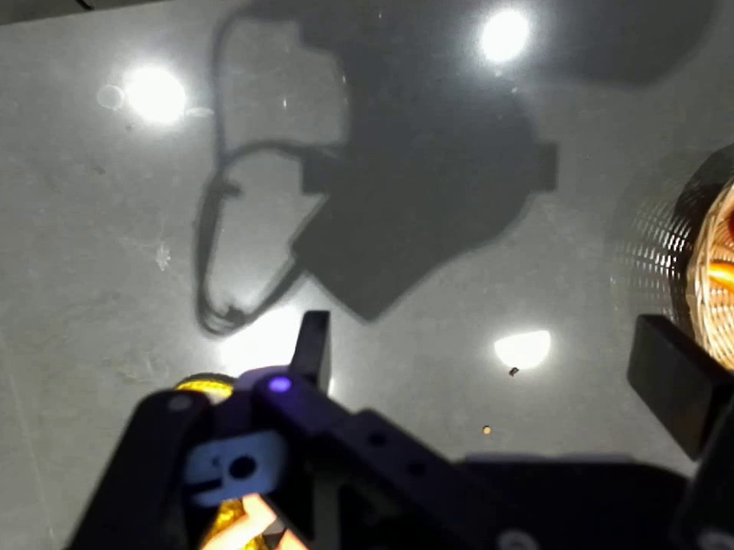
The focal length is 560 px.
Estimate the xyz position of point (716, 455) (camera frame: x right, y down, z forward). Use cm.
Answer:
(5.5, 2.9, 8.7)

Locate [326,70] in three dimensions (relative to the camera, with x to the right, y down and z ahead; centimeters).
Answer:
(-2.8, -14.3, 39.3)

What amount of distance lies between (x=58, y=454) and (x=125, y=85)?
25.9cm

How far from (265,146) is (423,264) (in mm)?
140

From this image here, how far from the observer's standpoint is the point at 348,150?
0.399 m

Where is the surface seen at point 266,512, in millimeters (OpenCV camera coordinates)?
(-70, 167, 393)

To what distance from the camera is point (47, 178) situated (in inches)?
15.02

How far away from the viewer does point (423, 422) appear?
42.2 centimetres

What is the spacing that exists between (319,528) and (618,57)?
1.391ft

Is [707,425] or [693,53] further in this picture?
[693,53]

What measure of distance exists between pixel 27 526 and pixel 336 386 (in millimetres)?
234

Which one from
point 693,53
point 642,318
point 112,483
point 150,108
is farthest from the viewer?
point 693,53

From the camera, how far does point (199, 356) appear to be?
1.314 feet

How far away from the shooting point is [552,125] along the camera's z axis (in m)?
0.412

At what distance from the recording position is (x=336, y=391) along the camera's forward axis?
0.413m

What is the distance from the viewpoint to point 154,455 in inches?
3.67

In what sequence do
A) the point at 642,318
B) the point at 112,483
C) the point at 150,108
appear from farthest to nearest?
the point at 150,108 → the point at 642,318 → the point at 112,483

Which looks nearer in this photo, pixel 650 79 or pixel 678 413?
pixel 678 413

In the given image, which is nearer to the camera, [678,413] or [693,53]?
[678,413]

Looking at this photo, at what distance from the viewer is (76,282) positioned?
389 millimetres

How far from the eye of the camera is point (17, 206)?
1.251 ft

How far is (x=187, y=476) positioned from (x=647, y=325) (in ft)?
0.399

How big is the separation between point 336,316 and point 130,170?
0.173 meters
